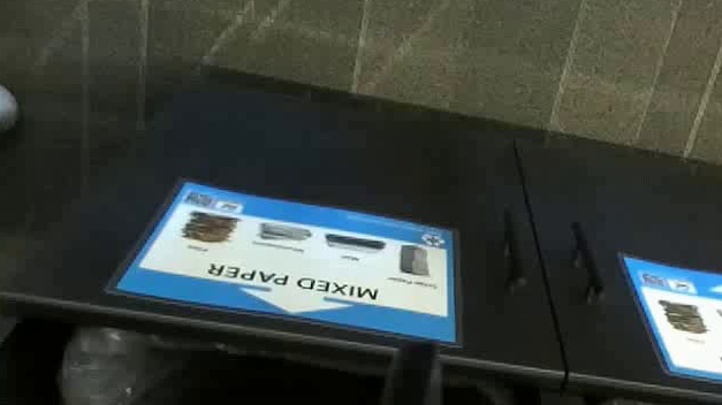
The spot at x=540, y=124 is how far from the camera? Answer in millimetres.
1298 mm or so.
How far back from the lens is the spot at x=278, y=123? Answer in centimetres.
Somewhere near 112.6 cm.
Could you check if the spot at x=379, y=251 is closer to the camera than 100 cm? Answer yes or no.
Yes
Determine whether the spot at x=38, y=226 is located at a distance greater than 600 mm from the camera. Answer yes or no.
Yes
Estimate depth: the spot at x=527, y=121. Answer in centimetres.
Somewhere near 129.7 cm.
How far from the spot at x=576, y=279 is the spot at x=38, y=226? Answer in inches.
About 37.6 in, straight-line.
